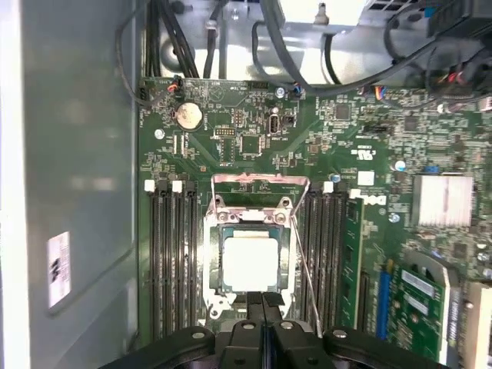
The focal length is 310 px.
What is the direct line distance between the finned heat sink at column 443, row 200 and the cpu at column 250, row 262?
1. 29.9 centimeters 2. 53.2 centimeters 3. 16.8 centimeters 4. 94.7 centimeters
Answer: 3.
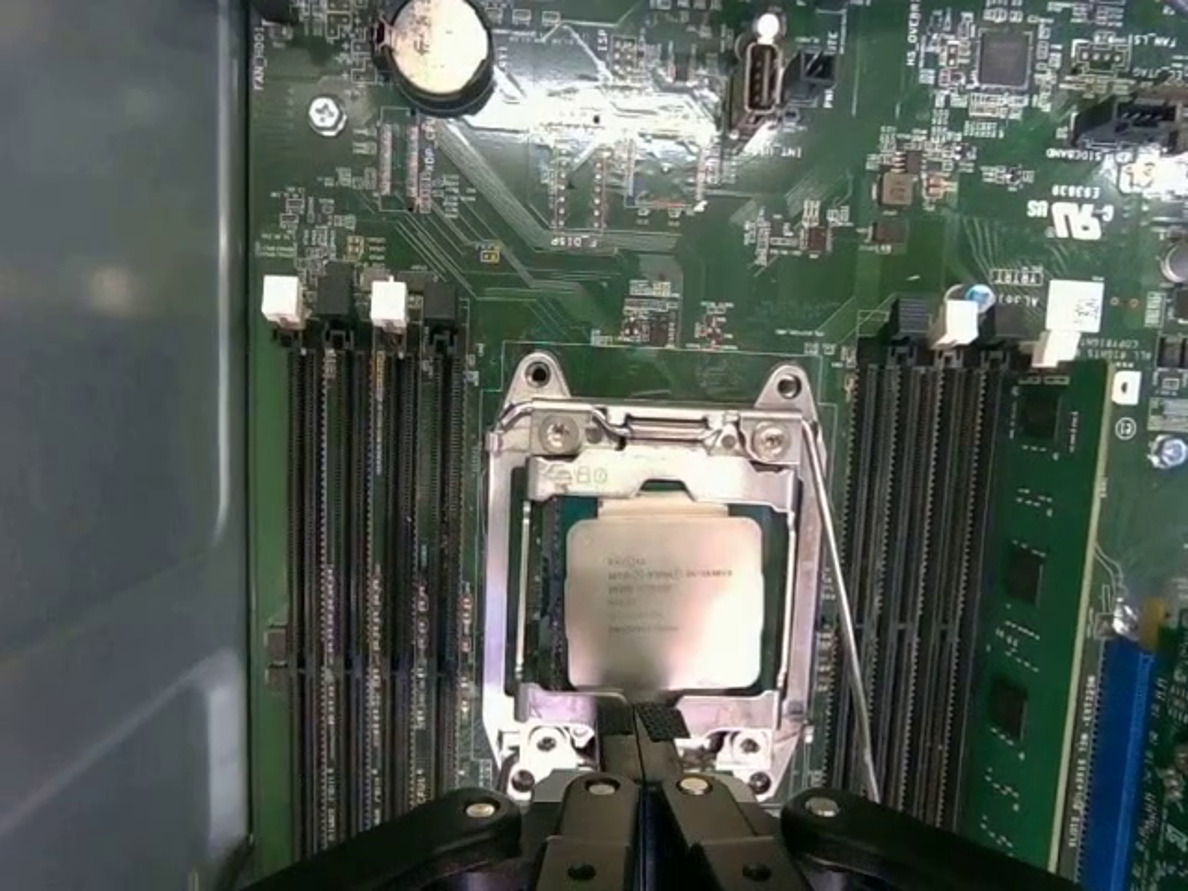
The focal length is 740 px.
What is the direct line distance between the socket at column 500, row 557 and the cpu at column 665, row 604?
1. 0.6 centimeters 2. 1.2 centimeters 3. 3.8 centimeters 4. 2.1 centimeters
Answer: 3.
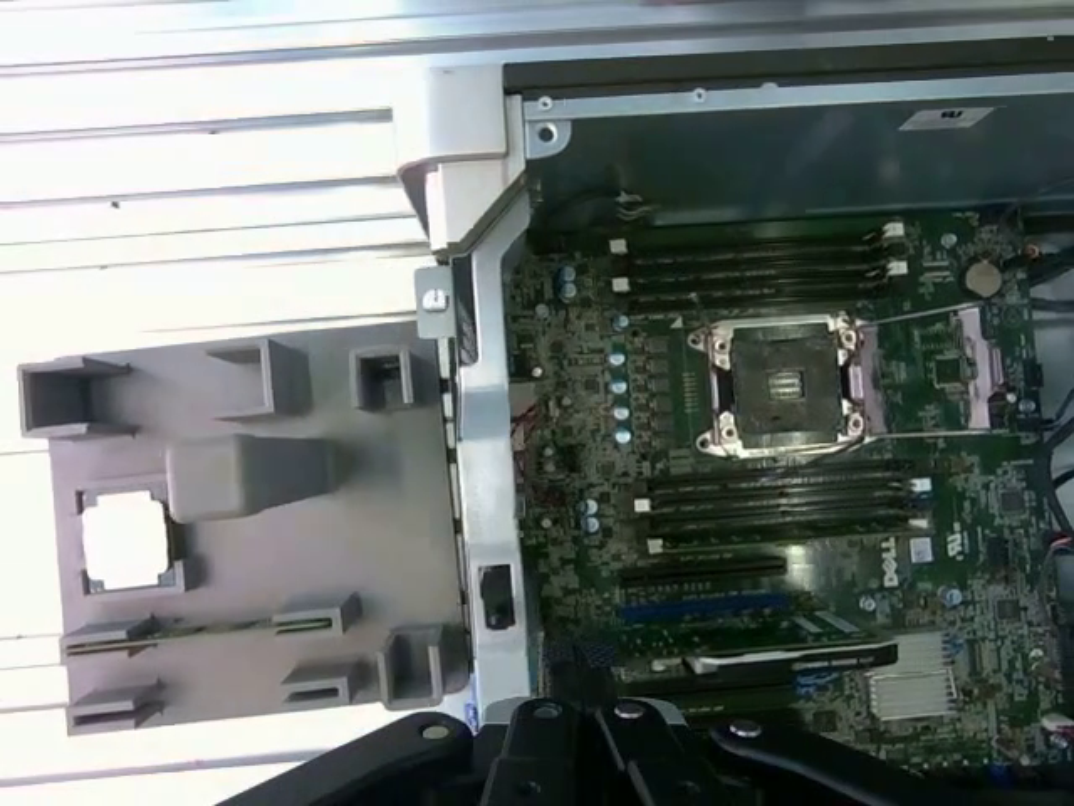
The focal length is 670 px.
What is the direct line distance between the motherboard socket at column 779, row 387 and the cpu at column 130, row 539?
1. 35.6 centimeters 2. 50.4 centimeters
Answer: 1.
